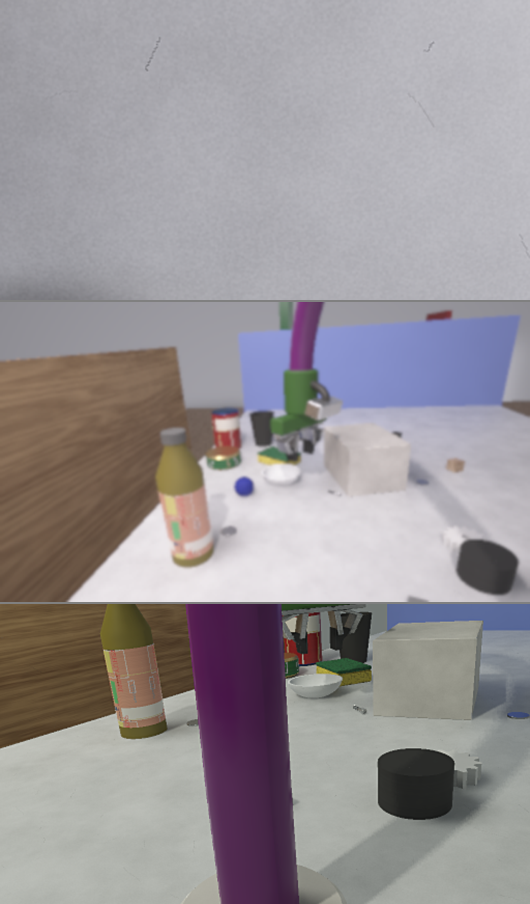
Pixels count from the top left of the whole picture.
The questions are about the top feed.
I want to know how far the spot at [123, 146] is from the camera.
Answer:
Depth: 168 mm.
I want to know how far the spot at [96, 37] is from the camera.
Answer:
Depth: 162 mm.
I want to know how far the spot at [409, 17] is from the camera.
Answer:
Depth: 163 mm.
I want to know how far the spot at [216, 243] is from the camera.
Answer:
Depth: 174 mm.
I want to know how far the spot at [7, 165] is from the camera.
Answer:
Depth: 168 mm.
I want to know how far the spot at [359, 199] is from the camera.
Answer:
Depth: 172 mm.
